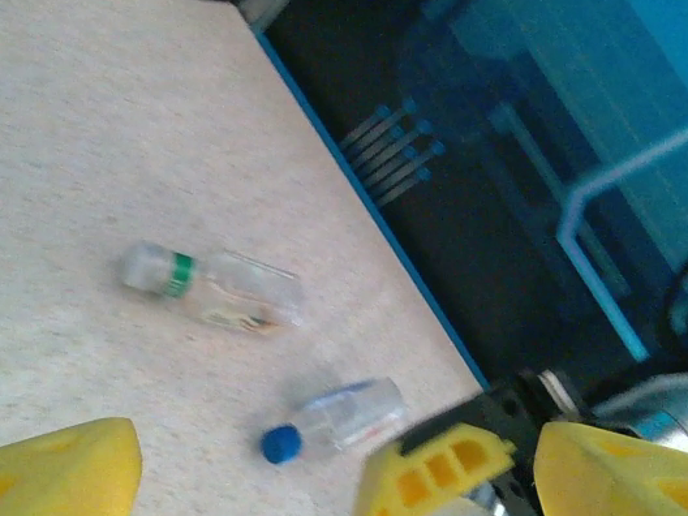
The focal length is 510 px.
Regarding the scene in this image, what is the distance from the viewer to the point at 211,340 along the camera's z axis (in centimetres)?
46.7

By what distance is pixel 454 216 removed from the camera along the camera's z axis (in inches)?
29.67

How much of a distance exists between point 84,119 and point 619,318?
0.685m

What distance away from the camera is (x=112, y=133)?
496 mm

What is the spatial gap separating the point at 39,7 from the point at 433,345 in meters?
0.621

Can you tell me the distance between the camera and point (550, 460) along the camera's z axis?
0.088m

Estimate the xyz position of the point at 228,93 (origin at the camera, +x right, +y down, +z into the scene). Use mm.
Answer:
(-151, -216, 661)

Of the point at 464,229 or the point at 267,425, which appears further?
the point at 464,229

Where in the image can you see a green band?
[181, 275]

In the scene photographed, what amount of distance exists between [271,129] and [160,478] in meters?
0.468

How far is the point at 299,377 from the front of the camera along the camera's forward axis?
52.2cm

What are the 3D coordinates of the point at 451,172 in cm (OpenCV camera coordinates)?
(15.4, -12.3, 73.6)

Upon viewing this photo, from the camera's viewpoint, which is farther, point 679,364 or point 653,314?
point 653,314

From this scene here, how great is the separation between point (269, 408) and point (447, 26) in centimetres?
53.5

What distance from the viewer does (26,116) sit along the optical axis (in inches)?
17.22

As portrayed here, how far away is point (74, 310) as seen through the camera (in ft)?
1.278

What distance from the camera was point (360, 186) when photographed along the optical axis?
2.654 feet
